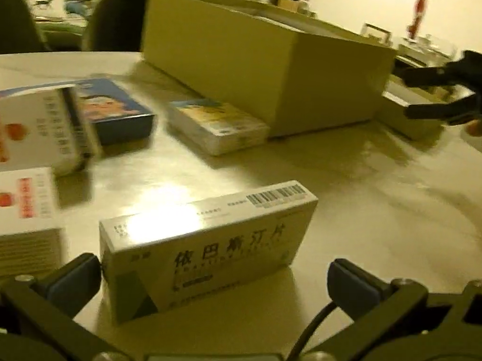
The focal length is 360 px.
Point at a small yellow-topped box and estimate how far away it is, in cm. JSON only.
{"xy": [216, 124], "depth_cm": 30.8}
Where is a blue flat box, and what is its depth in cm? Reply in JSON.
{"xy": [122, 114], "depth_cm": 28.7}
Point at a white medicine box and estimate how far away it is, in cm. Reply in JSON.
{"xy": [207, 248], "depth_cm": 15.1}
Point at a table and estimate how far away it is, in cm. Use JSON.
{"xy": [378, 195], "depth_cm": 30.1}
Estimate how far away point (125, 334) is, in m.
0.148
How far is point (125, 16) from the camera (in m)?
0.955
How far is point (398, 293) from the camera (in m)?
0.083
